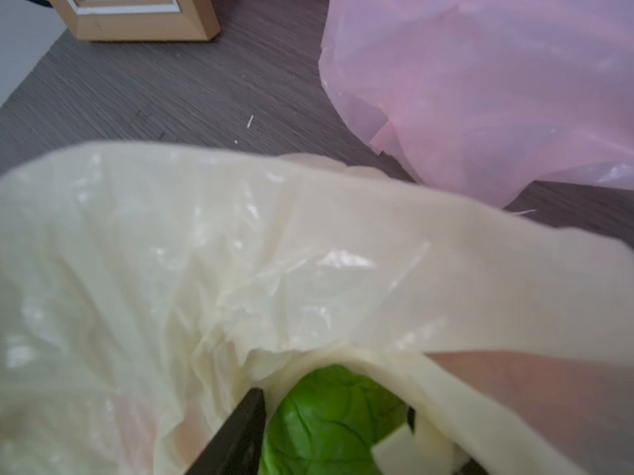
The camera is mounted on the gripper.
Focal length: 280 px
Estimate how far the green fruit near (324,443) sits to the left or right of the gripper tips.

left by 0.7 cm

Camera distance of the green fruit near (324,443)?

8.5 cm

